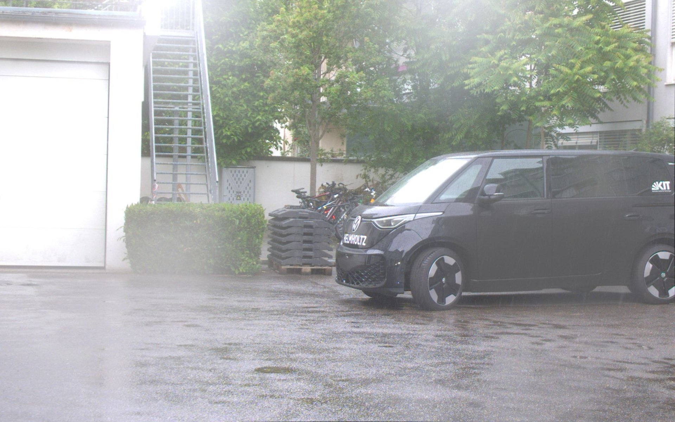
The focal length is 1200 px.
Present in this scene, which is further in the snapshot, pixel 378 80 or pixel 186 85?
pixel 186 85

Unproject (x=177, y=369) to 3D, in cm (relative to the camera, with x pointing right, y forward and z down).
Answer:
(-113, 860, 115)

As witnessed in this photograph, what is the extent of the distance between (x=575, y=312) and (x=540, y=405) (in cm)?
583

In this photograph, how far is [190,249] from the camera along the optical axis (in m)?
17.4

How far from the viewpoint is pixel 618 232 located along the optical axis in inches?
563

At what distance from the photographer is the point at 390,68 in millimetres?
27655

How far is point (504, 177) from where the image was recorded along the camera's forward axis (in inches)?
621

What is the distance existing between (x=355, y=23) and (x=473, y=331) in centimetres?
1562

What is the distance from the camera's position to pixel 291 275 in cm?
1788

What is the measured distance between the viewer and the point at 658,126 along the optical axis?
28029 millimetres

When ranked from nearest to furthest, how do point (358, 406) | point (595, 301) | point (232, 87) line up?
point (358, 406), point (595, 301), point (232, 87)

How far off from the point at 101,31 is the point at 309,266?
494cm

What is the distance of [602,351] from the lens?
1064 centimetres

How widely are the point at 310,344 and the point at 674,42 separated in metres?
19.6

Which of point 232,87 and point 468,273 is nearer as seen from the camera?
point 468,273

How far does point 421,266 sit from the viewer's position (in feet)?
46.5

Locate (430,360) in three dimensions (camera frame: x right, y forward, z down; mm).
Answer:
(764, 9627, 1224)

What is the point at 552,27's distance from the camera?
980 inches

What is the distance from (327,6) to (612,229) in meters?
12.7

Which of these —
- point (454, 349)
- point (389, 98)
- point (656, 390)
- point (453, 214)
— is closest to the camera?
point (656, 390)

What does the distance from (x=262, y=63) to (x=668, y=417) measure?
2413 cm

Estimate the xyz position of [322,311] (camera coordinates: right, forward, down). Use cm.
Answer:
(-14, 1273, 110)

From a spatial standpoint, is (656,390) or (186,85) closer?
(656,390)
